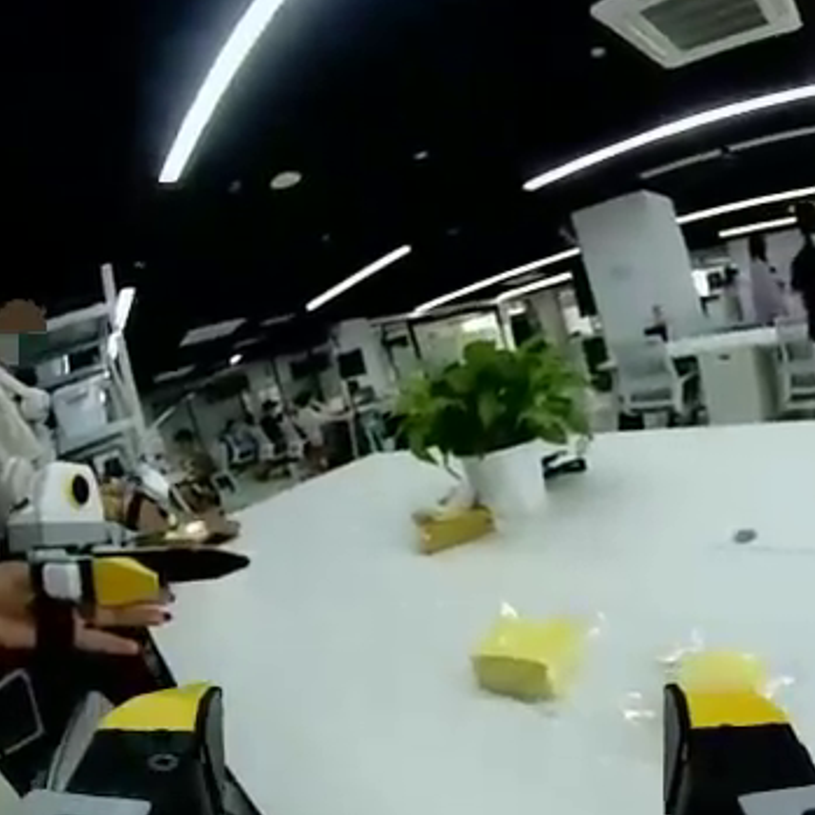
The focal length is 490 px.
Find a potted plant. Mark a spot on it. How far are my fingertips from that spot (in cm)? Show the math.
Where the fingertips would meet: pixel (484, 676), depth ≈ 12.8 cm
Potted plant: pixel (493, 402), depth ≈ 79.4 cm
Forward = object depth − fingertip depth = 79.4 − 12.8 = 66.6 cm
Right of the fingertips ≈ 7.1 cm
Down from the fingertips ≈ -17.3 cm
Distance = √(forward² + right² + down²) = √(66.6² + 7.1² + (-17.3)²) = 69.2 cm
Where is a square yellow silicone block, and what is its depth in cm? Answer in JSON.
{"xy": [524, 659], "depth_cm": 41.9}
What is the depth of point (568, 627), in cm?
45.3
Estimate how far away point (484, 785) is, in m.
0.328
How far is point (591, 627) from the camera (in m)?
0.501
